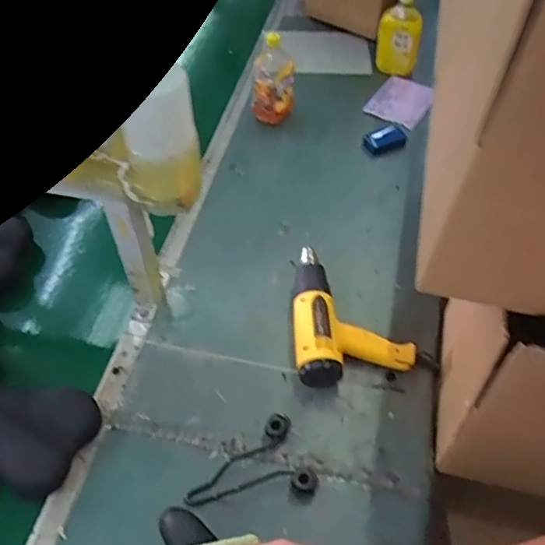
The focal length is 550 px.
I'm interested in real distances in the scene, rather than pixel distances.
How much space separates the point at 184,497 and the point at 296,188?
718mm

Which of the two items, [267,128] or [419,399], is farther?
[267,128]

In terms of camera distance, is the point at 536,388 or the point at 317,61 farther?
the point at 317,61

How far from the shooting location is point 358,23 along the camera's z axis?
1655 millimetres

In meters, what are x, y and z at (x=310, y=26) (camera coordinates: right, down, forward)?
(0.119, -0.773, 1.736)

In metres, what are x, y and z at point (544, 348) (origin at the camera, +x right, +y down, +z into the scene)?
(0.281, 0.079, 0.570)

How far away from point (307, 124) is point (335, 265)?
491 millimetres

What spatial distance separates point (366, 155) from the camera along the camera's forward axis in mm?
1372

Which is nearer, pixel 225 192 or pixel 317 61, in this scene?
pixel 225 192

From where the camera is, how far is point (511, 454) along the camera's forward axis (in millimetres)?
714

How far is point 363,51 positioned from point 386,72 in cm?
14.0

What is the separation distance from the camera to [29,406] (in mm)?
800

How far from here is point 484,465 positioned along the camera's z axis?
763mm

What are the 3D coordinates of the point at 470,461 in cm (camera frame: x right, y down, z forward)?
(27.7, 26.4, 77.0)

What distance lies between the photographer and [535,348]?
57.1 cm

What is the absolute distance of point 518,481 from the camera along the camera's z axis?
0.761m

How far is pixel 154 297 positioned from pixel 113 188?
253mm

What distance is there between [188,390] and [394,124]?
87.6cm

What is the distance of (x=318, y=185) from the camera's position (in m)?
1.287

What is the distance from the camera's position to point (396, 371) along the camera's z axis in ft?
3.082

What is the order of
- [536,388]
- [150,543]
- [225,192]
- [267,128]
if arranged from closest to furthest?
[536,388] → [150,543] → [225,192] → [267,128]

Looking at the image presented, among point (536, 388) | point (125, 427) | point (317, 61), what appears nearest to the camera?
point (536, 388)

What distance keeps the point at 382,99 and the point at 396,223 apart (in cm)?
49.4
